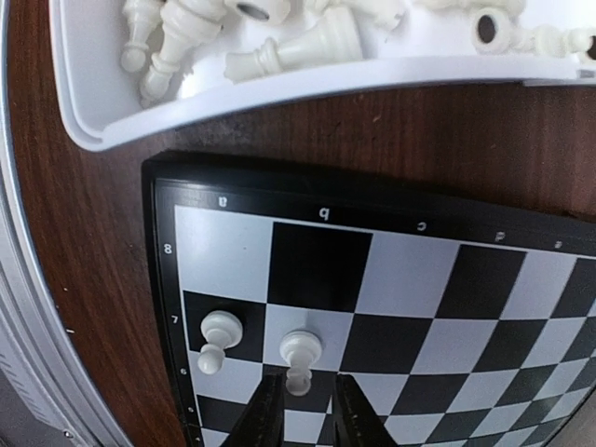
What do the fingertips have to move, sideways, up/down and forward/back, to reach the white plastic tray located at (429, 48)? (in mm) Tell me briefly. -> 40 mm to the right, 104 mm up and 40 mm forward from the fingertips.
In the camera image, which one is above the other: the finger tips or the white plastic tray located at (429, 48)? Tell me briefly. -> The white plastic tray located at (429, 48) appears above the finger tips in the camera image.
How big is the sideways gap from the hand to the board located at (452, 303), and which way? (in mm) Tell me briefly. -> Estimate: 54 mm to the right.
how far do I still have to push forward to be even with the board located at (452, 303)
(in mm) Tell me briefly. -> 23 mm ahead.
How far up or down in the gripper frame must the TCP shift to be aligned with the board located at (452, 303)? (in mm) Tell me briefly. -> Move 16 mm up.
